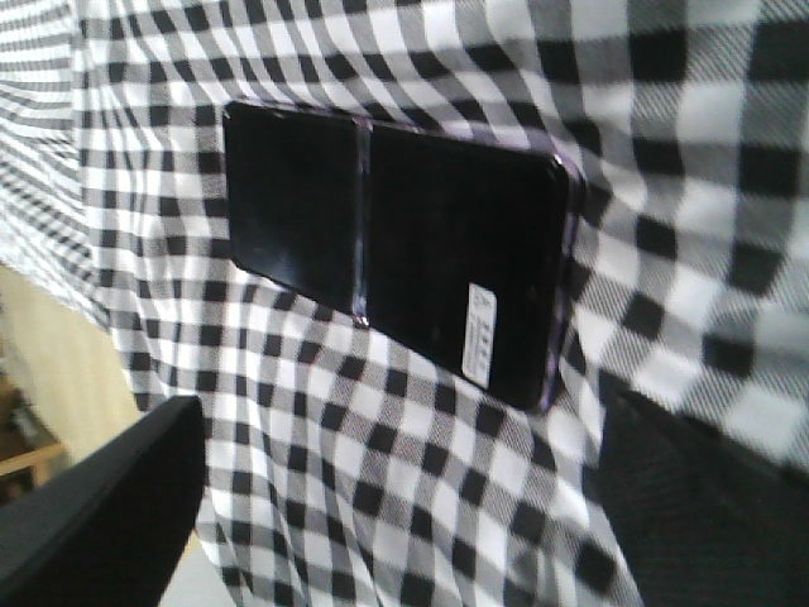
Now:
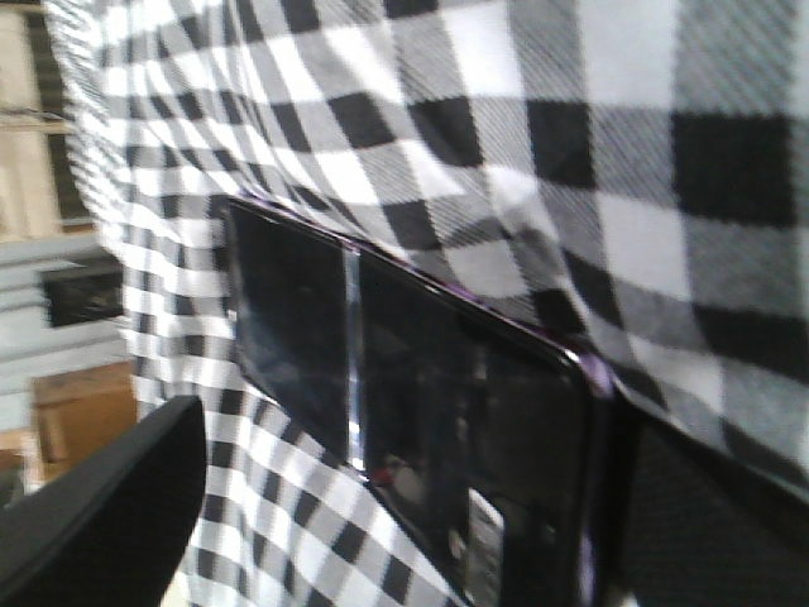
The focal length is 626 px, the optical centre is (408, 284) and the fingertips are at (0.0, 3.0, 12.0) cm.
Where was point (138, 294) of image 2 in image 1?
[101, 212]
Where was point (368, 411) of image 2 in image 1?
[371, 260]
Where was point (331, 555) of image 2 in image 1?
[339, 378]
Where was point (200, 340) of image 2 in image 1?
[183, 241]
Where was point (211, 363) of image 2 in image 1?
[195, 260]
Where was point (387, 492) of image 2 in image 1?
[385, 319]
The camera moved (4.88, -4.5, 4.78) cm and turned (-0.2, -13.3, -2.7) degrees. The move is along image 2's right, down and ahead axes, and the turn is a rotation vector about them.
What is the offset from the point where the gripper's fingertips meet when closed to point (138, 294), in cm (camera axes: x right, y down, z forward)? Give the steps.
Match in image 1: (101, 212)
Lens distortion: small
Corrected for the turn = (101, 212) rotated by (0.2, 13.3, 2.7) degrees = (269, 206)
Shift in x = 269 - 138 = 131 px
Pixels from centre = 269 - 408 = -139 px
Depth = (focal length × move right - pixels from centre × move ahead) / shift = (626 × 4.88 - (-139) × 4.78) / 131 = (3054.88 - (-664.42)) / 131 = 3719.3 / 131 = 28.4 cm
Right of the camera = (x - centre x) × depth / focal length = (138 - 408) × 28.4 / 626 = -12.2 cm
Down from the camera = (y - centre y) × depth / focal length = (294 - 284) × 28.4 / 626 = 0.5 cm
Offset = (right, down, depth) - fingertips = (-12.2, 0.5, 28.4) - (0.0, 3.0, 12.0) = (-12.2, -2.5, 16.4) cm
Would closing now pinch that exact spot? no
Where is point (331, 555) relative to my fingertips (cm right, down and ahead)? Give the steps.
Match in image 1: (339, 378)
Lens distortion: small
Corrected for the turn = (339, 378) rotated by (0.2, 13.3, 2.7) degrees = (481, 376)
Shift in y = 376 - 555 = -179 px
Pixels from centre = 376 - 284 = 92 px
Depth = (focal length × move down - pixels from centre × move ahead) / shift = (626 × (-4.5) - 92 × 4.78) / (-179) = (-2817 - 439.76) / (-179) = -3256.76 / (-179) = 18.2 cm
Right of the camera = (x - centre x) × depth / focal length = (331 - 408) × 18.2 / 626 = -2.2 cm
Down from the camera = (y - centre y) × depth / focal length = (555 - 284) × 18.2 / 626 = 7.9 cm
Offset = (right, down, depth) - fingertips = (-2.2, 7.9, 18.2) - (0.0, 3.0, 12.0) = (-2.2, 4.9, 6.2) cm
Would closing now pinch that exact spot? no
